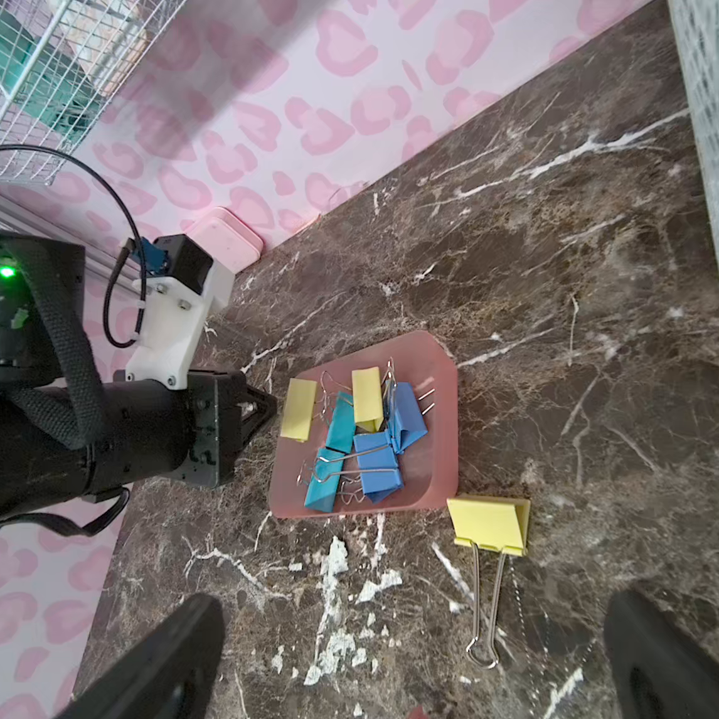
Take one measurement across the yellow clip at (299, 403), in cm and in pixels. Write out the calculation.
Real size ≈ 5.6 cm
Edge pixels: (292, 439), (304, 380)
Apparent size = √((304 - 292)² + (439 - 380)²) = 60 px
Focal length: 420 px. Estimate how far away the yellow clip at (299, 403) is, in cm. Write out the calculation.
Distance = focal length · real size / apparent size = 420 · 5.6 / 60 = 39.2 cm
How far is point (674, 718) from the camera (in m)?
0.07
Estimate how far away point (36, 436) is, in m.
0.19
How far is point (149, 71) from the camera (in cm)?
47.5
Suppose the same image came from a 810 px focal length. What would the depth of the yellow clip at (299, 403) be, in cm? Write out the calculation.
Distance = focal length · real size / apparent size = 810 · 5.6 / 60 = 75.6 cm
